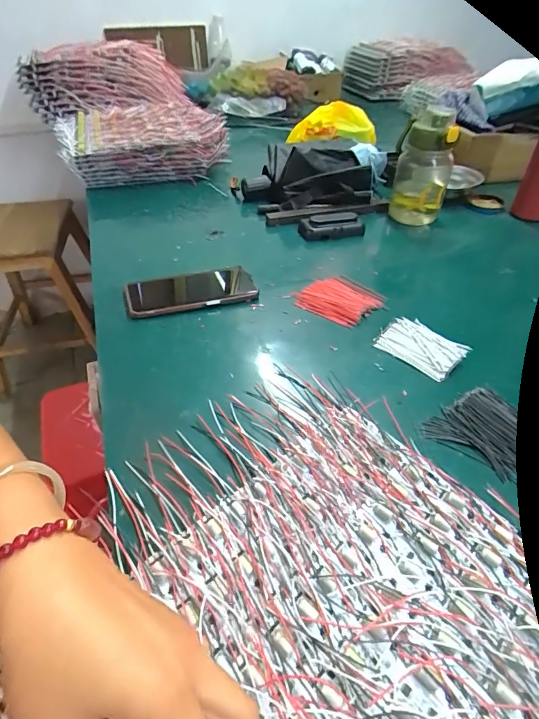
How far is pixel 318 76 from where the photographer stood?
1.167m

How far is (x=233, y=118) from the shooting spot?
1123 mm

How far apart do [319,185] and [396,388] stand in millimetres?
442

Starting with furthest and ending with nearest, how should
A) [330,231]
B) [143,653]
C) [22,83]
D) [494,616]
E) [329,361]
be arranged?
[22,83] > [330,231] > [329,361] > [494,616] > [143,653]

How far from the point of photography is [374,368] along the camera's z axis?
17.06 inches

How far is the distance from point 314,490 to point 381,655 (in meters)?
0.113

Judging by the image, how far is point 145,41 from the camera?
1019 mm

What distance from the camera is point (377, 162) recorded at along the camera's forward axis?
0.737 metres

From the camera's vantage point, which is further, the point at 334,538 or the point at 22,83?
the point at 22,83

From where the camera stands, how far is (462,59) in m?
1.123

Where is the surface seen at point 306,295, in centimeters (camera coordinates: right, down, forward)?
(4.8, -8.4, 52.4)

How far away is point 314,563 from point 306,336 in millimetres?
260

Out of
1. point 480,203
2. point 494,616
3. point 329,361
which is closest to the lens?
point 494,616

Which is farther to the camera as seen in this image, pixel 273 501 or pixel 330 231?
pixel 330 231

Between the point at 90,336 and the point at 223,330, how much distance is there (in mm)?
920

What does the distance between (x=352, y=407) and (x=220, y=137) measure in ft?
2.260

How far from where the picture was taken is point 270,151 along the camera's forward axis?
758 millimetres

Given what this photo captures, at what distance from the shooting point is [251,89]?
1.157m

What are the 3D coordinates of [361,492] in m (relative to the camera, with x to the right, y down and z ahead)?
(0.072, 0.104, 0.312)

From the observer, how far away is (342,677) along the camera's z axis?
0.227 meters

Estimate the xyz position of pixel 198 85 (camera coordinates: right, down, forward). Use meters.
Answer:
(-0.201, -0.780, 1.136)

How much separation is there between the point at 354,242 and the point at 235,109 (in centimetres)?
72.7

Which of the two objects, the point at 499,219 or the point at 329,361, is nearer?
the point at 329,361
